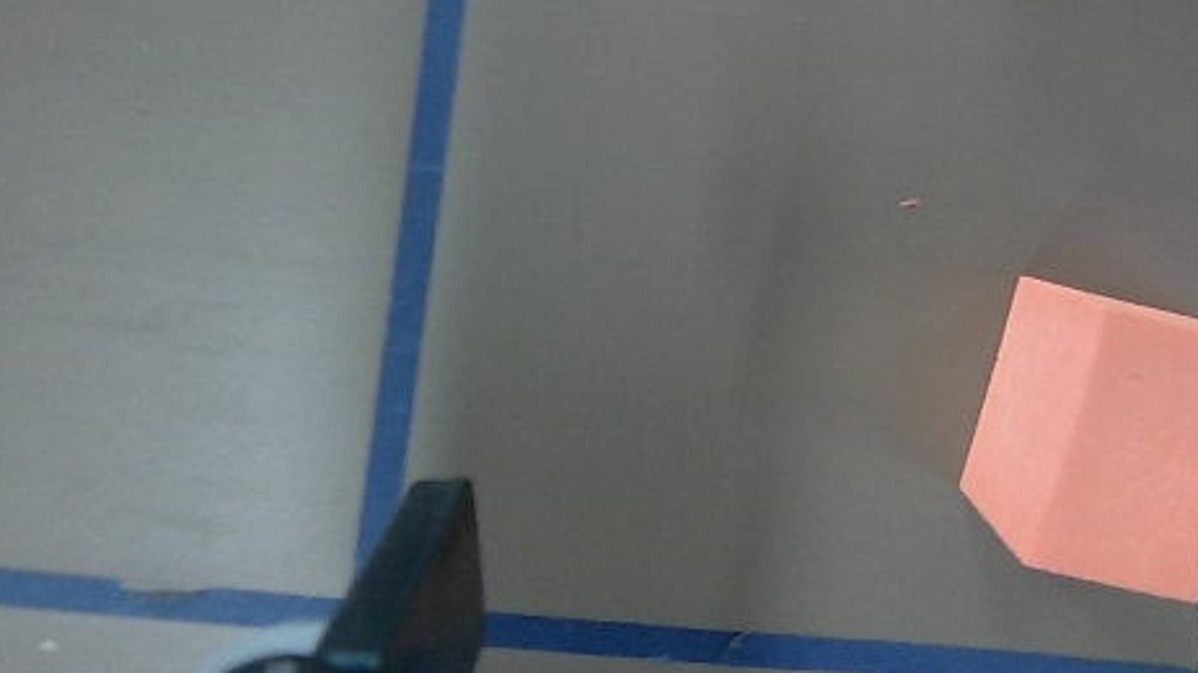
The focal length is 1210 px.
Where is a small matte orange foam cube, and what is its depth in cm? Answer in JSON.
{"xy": [1124, 405], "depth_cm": 28.3}
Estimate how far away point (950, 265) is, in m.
0.34
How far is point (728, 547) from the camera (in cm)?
33.6
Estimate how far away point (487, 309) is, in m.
0.33
